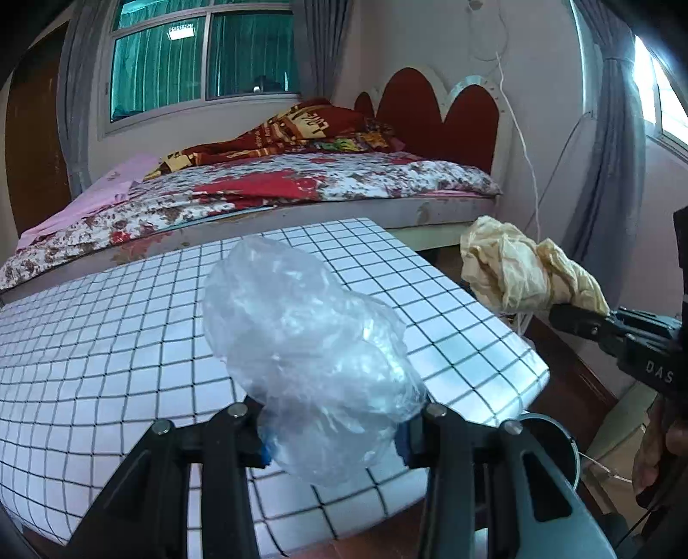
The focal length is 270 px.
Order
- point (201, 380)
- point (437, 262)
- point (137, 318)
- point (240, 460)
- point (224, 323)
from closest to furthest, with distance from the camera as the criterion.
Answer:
point (240, 460)
point (224, 323)
point (201, 380)
point (137, 318)
point (437, 262)

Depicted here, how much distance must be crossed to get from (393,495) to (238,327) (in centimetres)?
18.5

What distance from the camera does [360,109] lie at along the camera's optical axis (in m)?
1.651

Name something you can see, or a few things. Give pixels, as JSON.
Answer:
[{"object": "white grid-patterned table", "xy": [107, 335]}, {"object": "crumpled clear plastic bag", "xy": [307, 348]}]

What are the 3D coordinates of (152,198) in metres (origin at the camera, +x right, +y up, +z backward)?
(-0.445, 0.229, -0.493)

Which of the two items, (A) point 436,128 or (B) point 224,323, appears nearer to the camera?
(B) point 224,323

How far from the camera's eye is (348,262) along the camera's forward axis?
45.1cm

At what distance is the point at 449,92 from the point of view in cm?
92.4

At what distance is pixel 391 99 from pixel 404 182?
3.536 feet

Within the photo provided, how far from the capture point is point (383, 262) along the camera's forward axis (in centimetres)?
45.1

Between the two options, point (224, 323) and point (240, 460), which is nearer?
point (240, 460)

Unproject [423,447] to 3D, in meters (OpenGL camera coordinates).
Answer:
(0.028, -0.049, -0.070)

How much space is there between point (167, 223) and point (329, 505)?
2.014ft

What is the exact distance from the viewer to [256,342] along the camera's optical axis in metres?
0.079

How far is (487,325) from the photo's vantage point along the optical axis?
1.034 ft

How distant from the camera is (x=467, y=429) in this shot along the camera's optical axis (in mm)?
68

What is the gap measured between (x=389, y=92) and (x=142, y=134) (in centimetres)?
176.8

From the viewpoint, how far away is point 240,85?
4.749 feet
